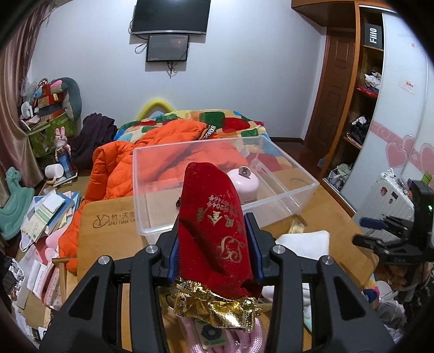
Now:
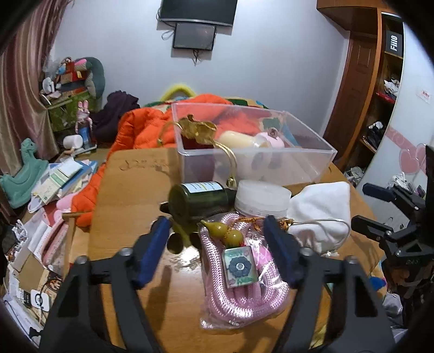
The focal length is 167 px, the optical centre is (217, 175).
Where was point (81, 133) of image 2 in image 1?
[61, 162]
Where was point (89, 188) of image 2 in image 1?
[72, 229]
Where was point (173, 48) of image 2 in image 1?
[147, 61]
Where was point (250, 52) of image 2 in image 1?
[225, 59]
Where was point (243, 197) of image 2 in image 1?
hidden
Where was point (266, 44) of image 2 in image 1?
[241, 48]
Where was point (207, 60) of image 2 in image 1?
[182, 71]
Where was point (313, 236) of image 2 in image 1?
hidden
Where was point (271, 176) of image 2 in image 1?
hidden
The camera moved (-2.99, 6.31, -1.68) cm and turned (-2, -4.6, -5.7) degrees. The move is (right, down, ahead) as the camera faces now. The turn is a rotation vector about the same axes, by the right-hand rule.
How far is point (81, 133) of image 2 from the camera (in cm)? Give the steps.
Same point in image 1: (61, 162)
Lens distortion: too large to triangulate
Depth by eye ≈ 74.2 cm
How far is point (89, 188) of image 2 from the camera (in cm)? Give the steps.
Same point in image 1: (72, 229)
Lens distortion: too large to triangulate
Depth by eye ≈ 35.3 cm
